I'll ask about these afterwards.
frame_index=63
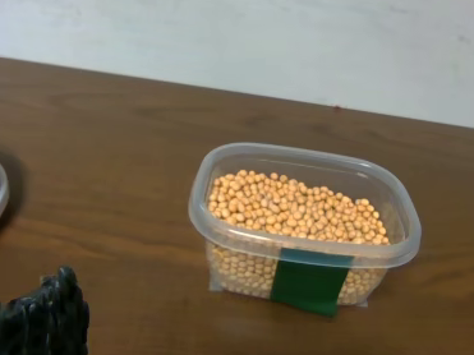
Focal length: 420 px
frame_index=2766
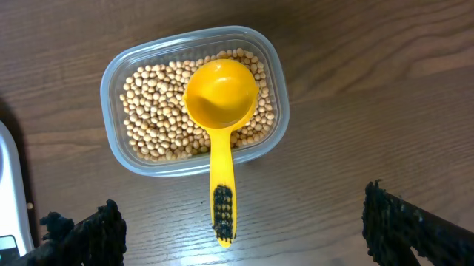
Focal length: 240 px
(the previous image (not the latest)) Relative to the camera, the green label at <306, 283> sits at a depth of 0.274 m.
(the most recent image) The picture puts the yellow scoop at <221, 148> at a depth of 0.200 m.
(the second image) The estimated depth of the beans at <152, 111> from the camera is 0.227 m.
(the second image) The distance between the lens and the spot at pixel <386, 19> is 0.275 m.
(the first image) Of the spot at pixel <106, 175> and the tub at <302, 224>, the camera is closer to the tub at <302, 224>.
